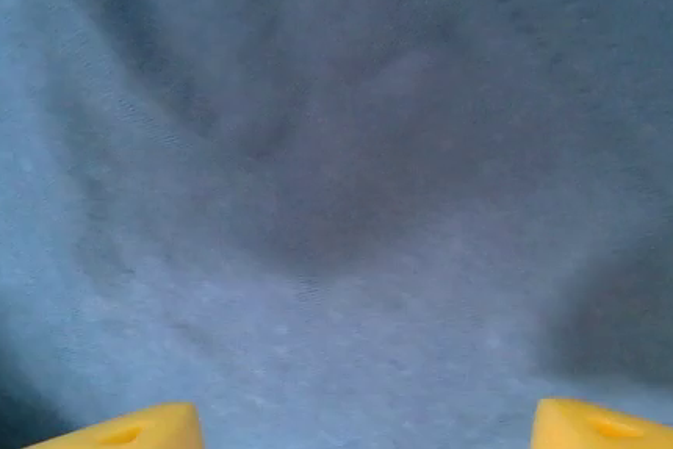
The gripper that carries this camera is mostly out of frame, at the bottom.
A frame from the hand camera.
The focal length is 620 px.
Question: how much to move the arm left or right and up or down so it lines up with the cloth seen at x=359, y=140
Answer: Left: 0.1 centimeters, up: 3.9 centimeters

Question: What's the camera depth reading for the cloth seen at x=359, y=140?
Answer: 9.4 centimeters

